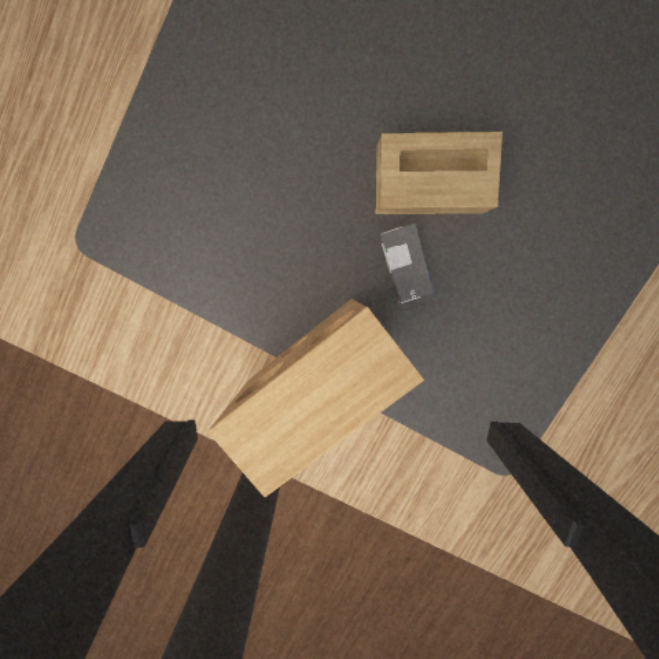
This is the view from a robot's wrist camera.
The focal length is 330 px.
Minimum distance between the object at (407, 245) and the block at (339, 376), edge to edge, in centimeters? 2.4 cm
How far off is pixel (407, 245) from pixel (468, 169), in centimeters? 6.5 cm
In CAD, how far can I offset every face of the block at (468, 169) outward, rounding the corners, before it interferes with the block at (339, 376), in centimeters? 6.1 cm
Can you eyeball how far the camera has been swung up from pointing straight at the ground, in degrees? 8°
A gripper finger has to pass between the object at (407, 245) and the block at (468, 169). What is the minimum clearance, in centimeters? 0.7 cm
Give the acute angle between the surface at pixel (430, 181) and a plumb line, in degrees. 90°
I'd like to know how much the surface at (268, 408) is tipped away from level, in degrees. 0°
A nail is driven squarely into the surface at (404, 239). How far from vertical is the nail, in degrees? 0°
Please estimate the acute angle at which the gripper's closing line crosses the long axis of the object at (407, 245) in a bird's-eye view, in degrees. 72°
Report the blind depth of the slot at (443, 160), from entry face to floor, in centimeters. 1.8 cm
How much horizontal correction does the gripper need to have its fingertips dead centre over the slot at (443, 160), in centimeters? 13.8 cm
